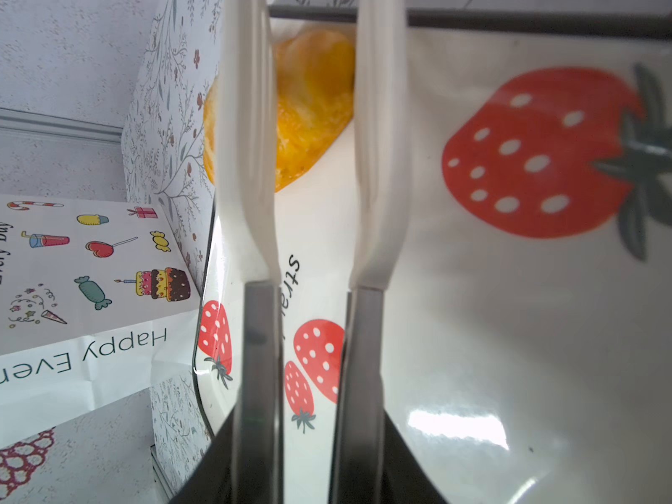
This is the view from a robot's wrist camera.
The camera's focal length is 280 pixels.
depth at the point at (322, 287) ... 16.7 cm.
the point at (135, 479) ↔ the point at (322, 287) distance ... 82.4 cm.
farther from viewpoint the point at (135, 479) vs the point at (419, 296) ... The point at (135, 479).
